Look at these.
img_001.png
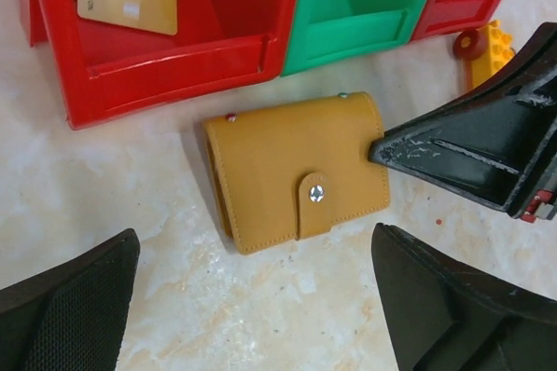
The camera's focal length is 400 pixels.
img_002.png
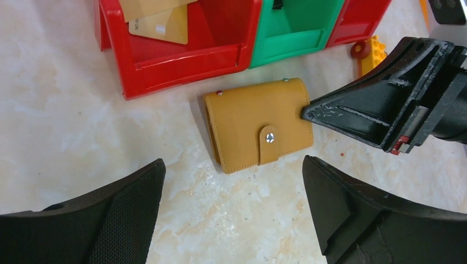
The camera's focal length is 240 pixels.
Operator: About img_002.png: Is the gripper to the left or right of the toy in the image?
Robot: left
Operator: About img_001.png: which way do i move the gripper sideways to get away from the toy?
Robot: left
